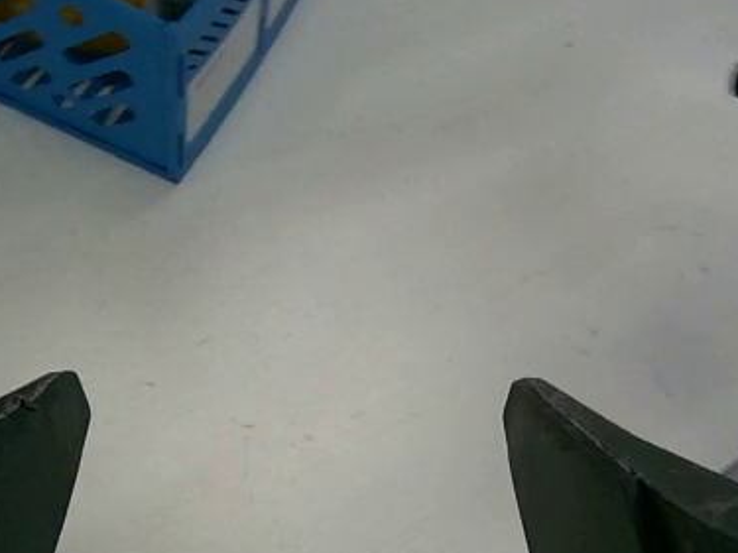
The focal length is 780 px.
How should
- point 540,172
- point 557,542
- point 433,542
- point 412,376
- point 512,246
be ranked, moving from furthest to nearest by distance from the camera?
point 540,172 > point 512,246 > point 412,376 > point 433,542 > point 557,542

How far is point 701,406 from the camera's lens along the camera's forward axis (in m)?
0.471

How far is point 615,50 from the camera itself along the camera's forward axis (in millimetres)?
596

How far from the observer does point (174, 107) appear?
40.5 cm

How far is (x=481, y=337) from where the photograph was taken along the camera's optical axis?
461 mm

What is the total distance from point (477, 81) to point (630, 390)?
0.774ft

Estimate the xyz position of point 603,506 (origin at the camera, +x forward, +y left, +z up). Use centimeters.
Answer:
(10.0, -3.0, -3.0)

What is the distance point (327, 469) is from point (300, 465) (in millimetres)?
15

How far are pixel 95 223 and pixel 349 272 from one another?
0.152 metres

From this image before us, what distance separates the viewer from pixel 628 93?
578 mm

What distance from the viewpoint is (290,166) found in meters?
0.489

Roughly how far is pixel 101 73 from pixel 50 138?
0.077m

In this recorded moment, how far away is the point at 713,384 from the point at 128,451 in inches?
13.62

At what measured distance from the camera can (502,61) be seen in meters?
0.567

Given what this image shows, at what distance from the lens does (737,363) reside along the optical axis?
49.0 cm

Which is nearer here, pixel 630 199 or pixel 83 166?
pixel 83 166

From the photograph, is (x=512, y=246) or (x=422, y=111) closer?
(x=512, y=246)

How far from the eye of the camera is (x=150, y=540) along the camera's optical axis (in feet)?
1.216

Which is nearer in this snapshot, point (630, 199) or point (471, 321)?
point (471, 321)

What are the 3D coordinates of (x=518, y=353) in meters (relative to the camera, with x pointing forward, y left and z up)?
(0.462, -0.088, -0.046)

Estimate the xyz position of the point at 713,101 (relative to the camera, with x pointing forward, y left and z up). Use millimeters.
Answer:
(593, -255, 130)

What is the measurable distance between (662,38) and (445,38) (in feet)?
0.580

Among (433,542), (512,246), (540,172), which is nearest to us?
(433,542)
